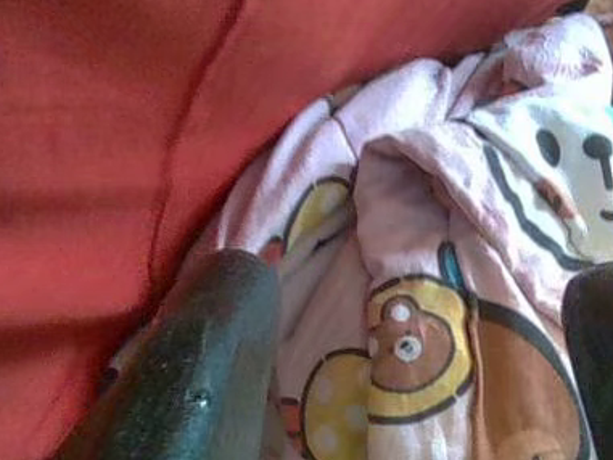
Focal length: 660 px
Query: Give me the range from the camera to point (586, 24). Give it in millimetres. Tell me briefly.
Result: Close to 558 millimetres.
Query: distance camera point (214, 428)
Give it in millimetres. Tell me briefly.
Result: Around 66 millimetres.
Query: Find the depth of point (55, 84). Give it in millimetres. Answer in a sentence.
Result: It's about 170 millimetres away.
